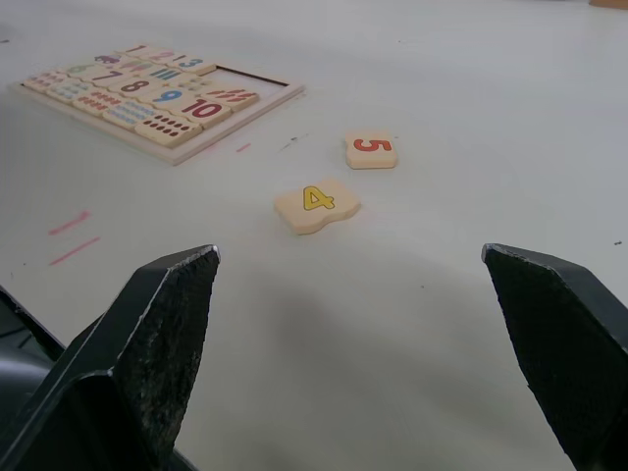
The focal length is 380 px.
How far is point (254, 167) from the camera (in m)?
0.214
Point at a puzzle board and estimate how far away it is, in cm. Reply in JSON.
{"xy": [169, 102], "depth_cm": 26.9}
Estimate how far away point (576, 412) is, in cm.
6.6
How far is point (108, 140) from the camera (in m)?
0.236
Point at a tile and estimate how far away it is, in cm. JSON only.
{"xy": [308, 208], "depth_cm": 18.1}
